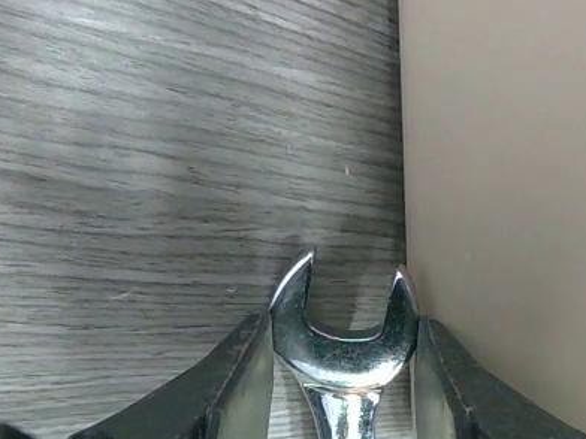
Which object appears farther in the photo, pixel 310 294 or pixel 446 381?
pixel 310 294

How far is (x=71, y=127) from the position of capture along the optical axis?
120 mm

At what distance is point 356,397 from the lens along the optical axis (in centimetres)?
14.9

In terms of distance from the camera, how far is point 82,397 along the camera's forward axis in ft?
0.436

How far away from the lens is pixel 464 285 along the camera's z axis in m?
0.127

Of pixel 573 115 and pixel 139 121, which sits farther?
pixel 139 121

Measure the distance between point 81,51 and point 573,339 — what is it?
106 millimetres

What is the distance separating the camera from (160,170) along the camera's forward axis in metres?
0.130

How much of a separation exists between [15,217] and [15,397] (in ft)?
0.128

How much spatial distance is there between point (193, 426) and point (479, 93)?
0.261 feet

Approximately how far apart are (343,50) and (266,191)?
3.9 centimetres

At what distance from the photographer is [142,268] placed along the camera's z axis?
0.133 m

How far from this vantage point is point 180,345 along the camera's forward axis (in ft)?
0.464

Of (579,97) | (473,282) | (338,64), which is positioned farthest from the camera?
(338,64)

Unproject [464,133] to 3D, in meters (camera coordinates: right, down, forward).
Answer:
(0.035, -0.018, 0.119)

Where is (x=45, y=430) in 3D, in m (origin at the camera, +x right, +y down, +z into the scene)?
(-0.054, 0.047, 0.131)

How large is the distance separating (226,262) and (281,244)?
15 millimetres

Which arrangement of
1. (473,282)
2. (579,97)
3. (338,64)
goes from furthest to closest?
(338,64) > (473,282) > (579,97)

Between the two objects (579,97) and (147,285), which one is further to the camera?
(147,285)

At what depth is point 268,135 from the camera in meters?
0.140

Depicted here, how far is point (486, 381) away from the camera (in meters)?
0.096

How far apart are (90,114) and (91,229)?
23 millimetres

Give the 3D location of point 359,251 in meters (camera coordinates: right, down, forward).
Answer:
(0.018, 0.009, 0.160)
